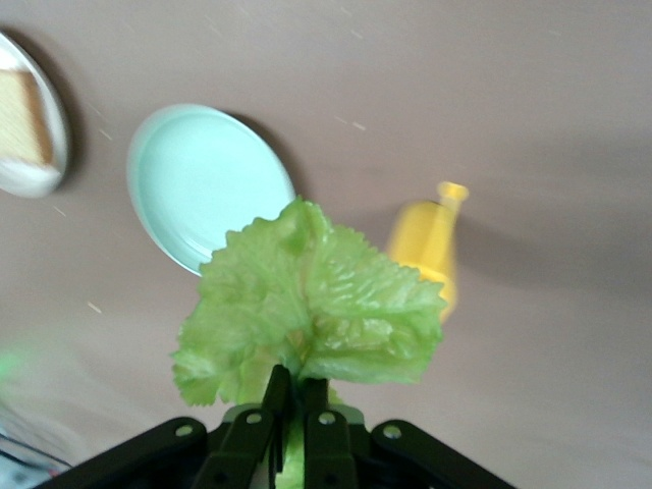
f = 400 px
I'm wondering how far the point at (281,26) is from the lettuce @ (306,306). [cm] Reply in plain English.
approx 30.2 centimeters

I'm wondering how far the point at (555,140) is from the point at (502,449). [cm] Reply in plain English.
approx 37.8 centimeters

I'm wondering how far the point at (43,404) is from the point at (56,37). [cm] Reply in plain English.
approx 70.5 centimeters

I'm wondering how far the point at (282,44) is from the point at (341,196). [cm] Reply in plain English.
approx 15.2 centimeters

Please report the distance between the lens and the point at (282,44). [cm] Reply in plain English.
It's 35.9 centimeters away.

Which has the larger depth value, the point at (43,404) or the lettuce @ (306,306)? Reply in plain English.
The more distant is the point at (43,404).

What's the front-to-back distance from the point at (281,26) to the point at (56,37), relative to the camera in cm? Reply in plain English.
by 7.2 centimeters

